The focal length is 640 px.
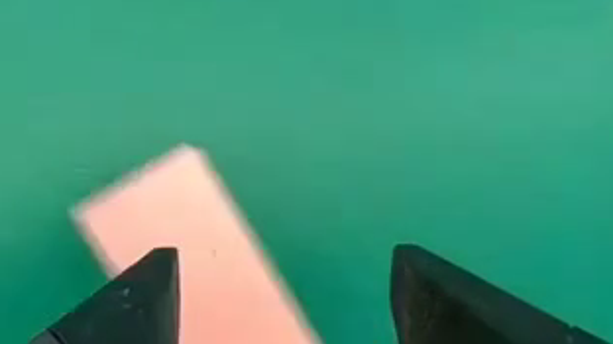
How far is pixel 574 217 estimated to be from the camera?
0.19m

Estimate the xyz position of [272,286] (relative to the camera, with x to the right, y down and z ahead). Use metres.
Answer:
(-0.008, 0.026, 0.145)

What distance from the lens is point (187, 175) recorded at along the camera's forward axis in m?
0.14

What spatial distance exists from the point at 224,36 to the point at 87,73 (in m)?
0.04

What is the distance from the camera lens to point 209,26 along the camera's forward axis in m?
0.16

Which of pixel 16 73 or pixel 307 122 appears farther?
pixel 307 122

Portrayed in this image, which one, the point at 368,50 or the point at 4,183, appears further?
the point at 368,50

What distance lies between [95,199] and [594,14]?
15.3 cm

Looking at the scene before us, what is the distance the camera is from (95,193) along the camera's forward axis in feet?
0.48

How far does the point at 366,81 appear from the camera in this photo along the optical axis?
0.17 metres

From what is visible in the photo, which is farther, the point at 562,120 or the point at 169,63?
the point at 562,120

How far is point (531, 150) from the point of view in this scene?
0.19m

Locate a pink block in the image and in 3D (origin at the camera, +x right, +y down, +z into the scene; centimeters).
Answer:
[207, 291], at (-2.2, 2.7, 14.1)

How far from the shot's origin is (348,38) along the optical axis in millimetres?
172

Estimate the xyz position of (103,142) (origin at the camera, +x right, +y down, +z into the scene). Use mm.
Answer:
(-49, -7, 149)

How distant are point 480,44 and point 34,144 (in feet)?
0.40

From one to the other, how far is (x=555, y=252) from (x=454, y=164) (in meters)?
0.04

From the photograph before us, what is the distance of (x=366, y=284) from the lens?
0.558 ft
